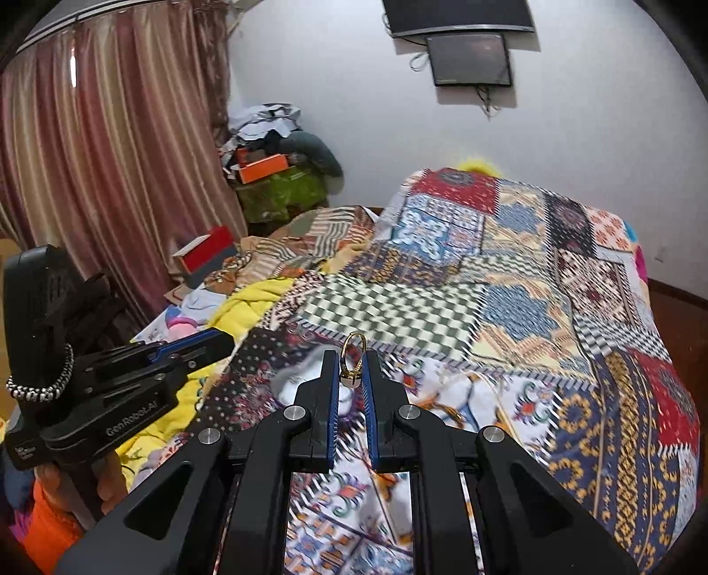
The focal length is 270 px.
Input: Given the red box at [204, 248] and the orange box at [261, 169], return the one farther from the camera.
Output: orange box
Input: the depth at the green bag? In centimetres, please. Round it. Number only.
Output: 153
